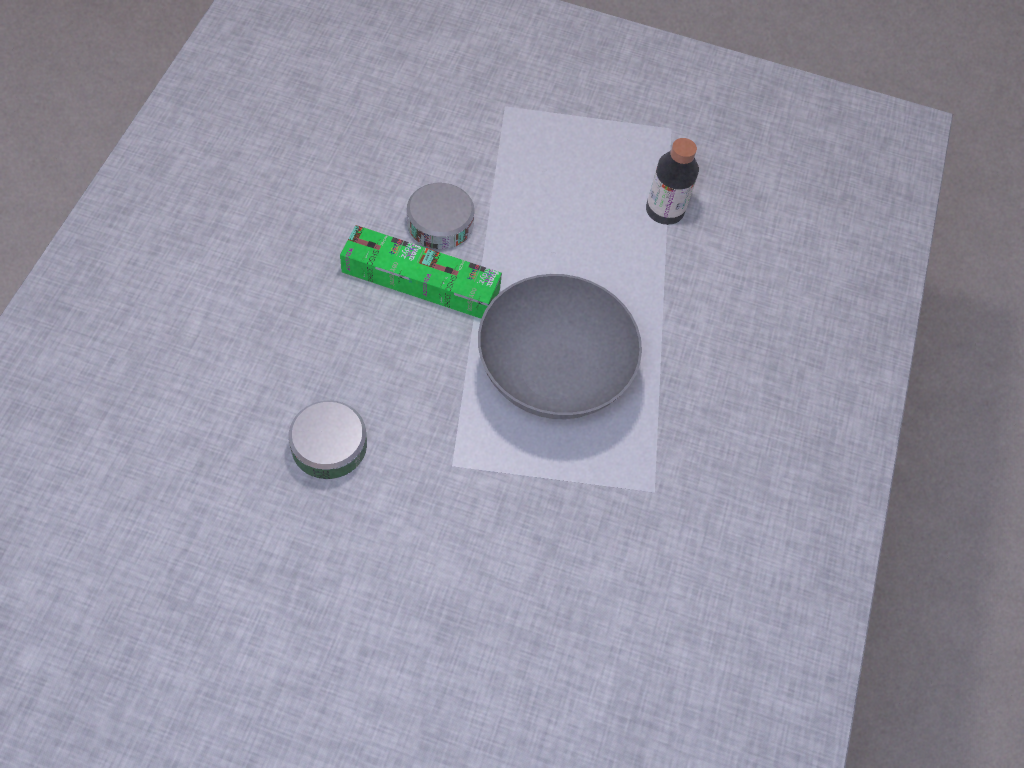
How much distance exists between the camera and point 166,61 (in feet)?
8.36

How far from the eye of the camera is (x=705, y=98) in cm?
155.5

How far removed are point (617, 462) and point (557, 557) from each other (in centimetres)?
13.7

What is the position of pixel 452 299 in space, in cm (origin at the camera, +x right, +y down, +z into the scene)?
(-7.2, -10.2, 133.1)

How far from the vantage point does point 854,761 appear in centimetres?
189.1

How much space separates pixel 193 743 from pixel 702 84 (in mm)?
1087

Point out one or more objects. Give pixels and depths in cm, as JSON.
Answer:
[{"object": "bowl", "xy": [559, 345], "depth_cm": 133.2}]

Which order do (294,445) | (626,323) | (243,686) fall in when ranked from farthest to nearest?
(626,323) → (294,445) → (243,686)

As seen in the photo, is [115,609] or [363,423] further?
[363,423]

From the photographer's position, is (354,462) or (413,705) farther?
(354,462)

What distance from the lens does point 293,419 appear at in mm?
1227

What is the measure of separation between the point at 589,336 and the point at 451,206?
0.797ft

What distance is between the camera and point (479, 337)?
1.25 m

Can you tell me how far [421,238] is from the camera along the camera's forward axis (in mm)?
1380

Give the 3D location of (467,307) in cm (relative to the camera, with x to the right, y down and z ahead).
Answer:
(-5.4, -9.3, 133.5)

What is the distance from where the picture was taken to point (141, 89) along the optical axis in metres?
2.50

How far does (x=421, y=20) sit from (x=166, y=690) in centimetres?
98.4

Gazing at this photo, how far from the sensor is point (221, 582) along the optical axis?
1163 millimetres
